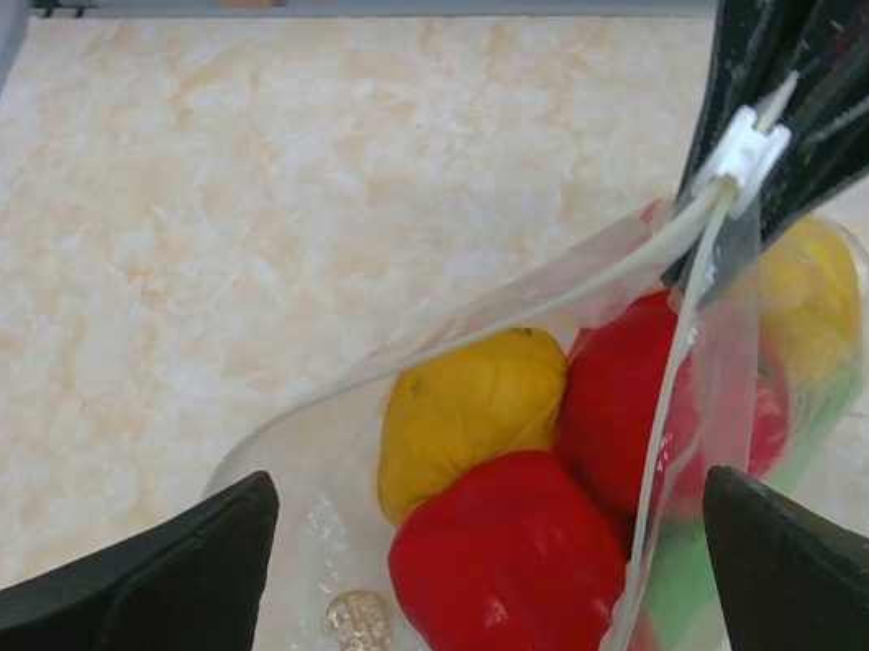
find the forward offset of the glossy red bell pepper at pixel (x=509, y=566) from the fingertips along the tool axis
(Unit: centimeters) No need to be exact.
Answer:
Approximately 1 cm.
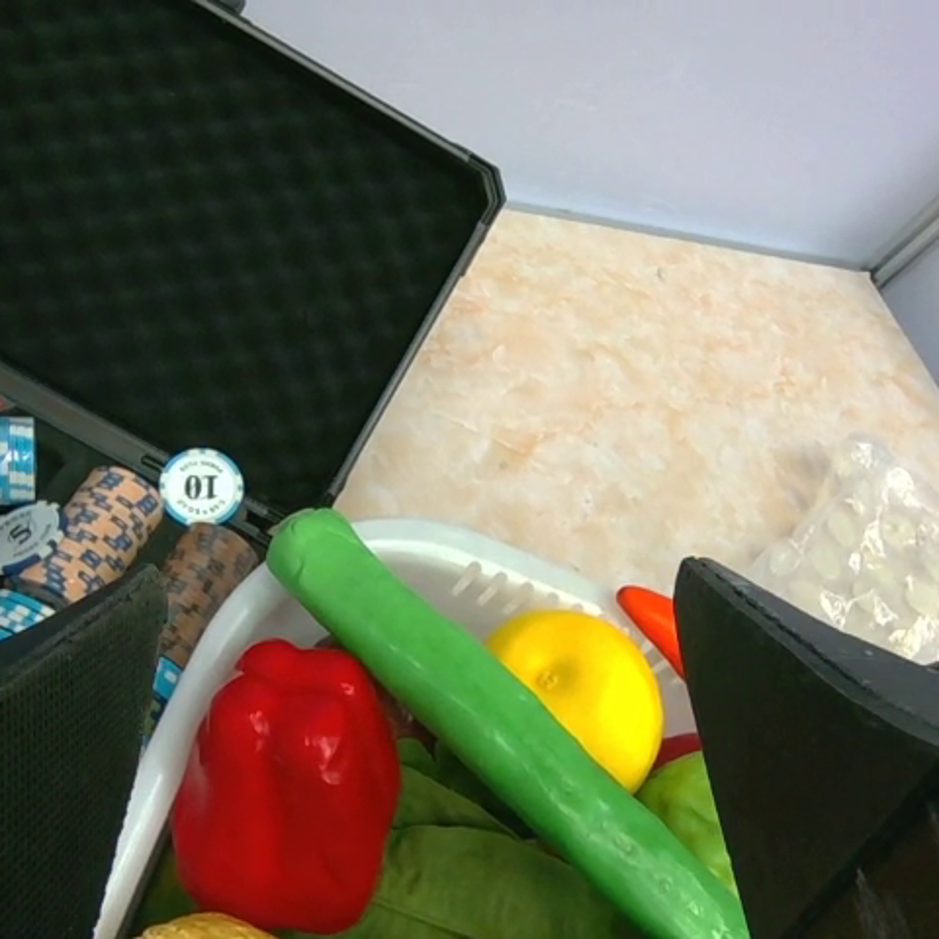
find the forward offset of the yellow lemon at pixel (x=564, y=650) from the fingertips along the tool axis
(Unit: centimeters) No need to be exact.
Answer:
Approximately 6 cm.
